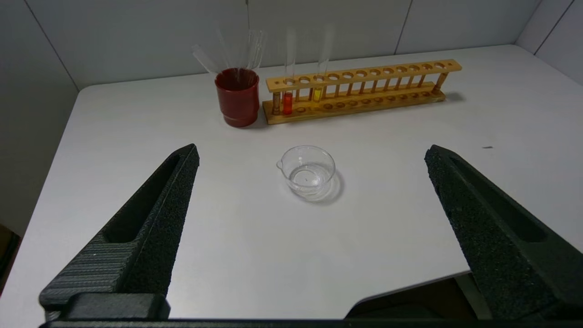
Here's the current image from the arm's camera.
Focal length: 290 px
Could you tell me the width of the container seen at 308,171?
Around 107 mm.
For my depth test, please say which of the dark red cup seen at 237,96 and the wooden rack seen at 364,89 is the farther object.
The wooden rack.
